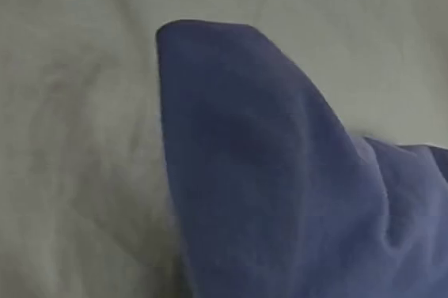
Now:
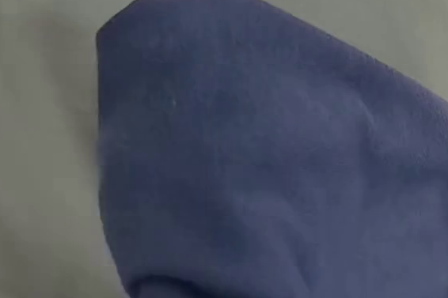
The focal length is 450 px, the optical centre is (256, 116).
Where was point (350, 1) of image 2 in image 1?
[397, 50]
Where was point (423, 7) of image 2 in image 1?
out of view
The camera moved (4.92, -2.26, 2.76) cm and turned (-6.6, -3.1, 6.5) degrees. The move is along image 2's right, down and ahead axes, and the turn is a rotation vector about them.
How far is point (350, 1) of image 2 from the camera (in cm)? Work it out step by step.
Same point in image 1: (397, 50)
Lens distortion: too large to triangulate
Estimated depth ≈ 25.3 cm
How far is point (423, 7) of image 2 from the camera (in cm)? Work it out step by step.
Same point in image 1: out of view, so can't triangulate
Estimated depth ≈ 29.4 cm
